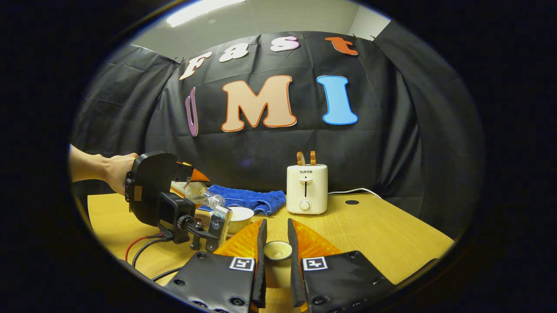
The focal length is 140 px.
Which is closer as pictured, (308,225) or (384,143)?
(308,225)

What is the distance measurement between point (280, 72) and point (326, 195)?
0.690 metres

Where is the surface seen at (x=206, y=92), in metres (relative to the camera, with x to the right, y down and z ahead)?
(-0.451, -0.481, 0.679)

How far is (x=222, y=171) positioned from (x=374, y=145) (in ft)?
2.584

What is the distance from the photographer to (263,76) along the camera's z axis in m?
0.609

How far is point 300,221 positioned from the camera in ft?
1.156

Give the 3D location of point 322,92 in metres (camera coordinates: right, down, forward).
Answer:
(0.208, -0.368, 0.564)

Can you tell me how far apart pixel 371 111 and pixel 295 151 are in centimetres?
43.8

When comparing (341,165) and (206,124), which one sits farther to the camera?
(206,124)

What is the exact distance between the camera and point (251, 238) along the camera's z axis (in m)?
0.097

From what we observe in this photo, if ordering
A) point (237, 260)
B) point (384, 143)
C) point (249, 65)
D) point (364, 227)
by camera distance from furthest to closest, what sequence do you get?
point (249, 65) > point (384, 143) > point (364, 227) > point (237, 260)

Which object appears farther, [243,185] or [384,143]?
[243,185]

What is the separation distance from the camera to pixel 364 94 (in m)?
0.513

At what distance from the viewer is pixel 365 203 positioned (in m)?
0.429

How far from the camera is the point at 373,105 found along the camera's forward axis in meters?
0.506

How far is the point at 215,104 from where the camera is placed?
0.667m

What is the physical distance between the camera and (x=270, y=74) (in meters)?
0.602

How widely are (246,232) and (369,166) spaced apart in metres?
0.623

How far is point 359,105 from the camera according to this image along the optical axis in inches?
20.69

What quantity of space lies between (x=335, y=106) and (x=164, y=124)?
1.176 m

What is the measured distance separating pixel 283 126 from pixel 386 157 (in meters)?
0.522

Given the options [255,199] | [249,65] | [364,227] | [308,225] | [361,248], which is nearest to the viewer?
[361,248]

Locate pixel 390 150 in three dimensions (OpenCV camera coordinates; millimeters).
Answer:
(533, -52, 502)
